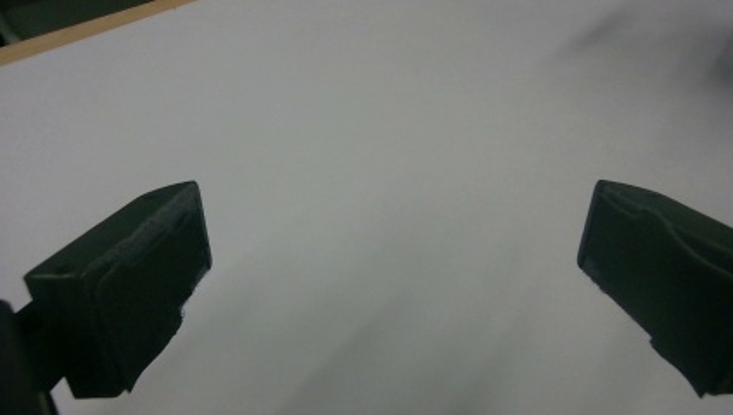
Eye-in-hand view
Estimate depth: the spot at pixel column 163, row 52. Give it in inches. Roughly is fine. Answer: 11 in.
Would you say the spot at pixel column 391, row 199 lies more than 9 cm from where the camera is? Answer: Yes.
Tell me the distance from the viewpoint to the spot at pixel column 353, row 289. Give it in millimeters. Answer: 147 mm.
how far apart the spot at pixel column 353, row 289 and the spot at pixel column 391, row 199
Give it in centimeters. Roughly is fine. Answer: 5 cm.
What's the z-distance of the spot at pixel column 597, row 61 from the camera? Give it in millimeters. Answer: 269 mm.
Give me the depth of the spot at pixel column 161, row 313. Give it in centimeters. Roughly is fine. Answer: 7 cm.
